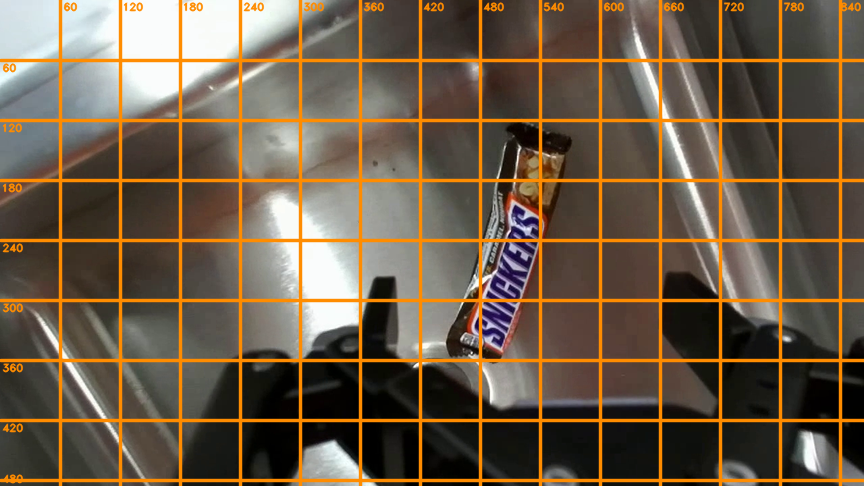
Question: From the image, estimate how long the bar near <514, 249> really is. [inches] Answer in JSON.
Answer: {"answer_in": 4.8}

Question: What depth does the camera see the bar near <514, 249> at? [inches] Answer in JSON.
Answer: {"answer_in": 9.7}

